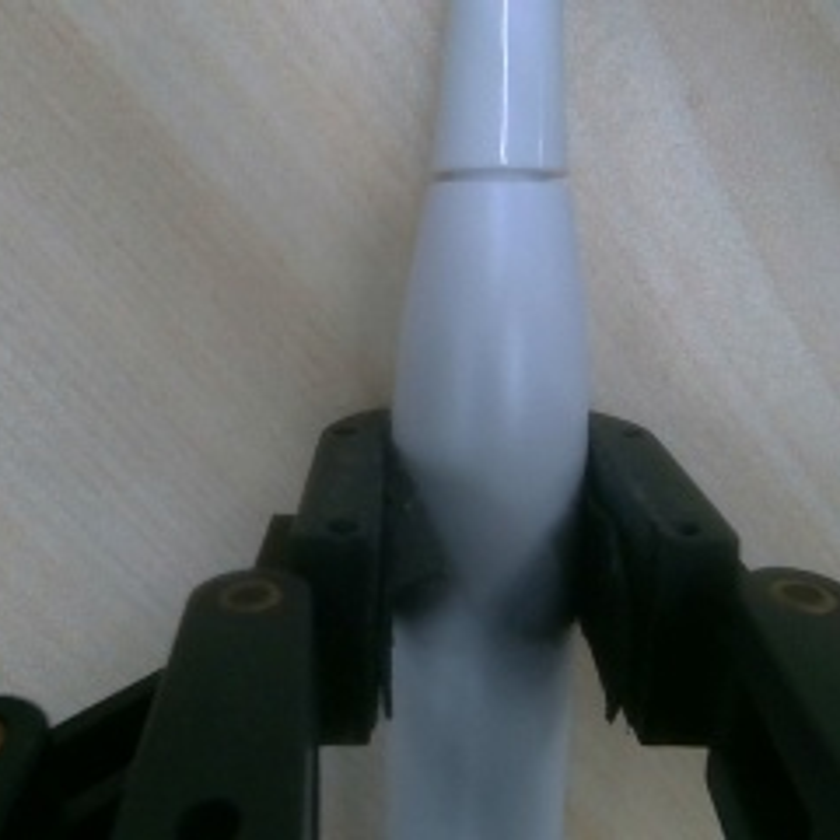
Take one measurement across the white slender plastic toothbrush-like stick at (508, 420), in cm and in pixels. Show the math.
Actual span ≈ 2.1 cm
Endpoints: (393, 419), (586, 421)
Span in the image = sqrt((586 - 393)^2 + (421 - 419)^2) = 193 px
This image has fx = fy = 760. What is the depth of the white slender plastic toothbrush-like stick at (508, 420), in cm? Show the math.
Distance from the camera = focal length * actual span / span in the image = 760 * 2.1 / 193 = 8.3 cm
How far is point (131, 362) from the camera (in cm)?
11.1
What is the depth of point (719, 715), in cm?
7.3
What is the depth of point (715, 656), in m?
0.07
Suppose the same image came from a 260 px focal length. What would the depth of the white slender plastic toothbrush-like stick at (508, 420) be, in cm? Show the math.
Distance from the camera = focal length * actual span / span in the image = 260 * 2.1 / 193 = 2.8 cm
